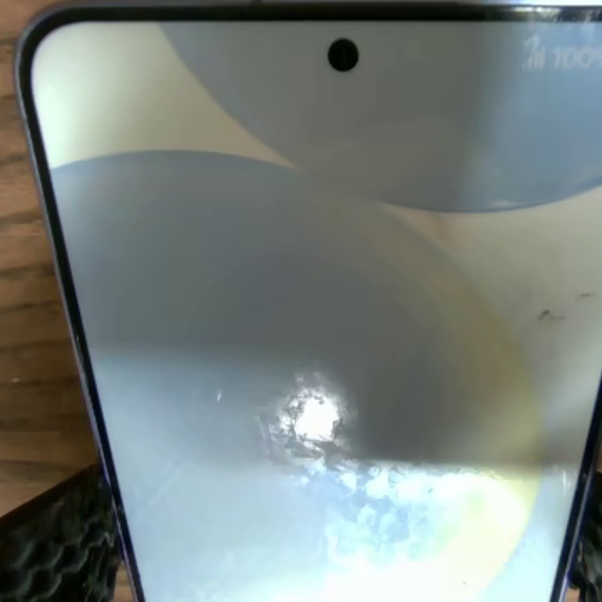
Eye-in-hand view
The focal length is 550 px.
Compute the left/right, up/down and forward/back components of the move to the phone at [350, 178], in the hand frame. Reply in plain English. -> 1 millimetre to the right, 56 millimetres up and 0 millimetres back.
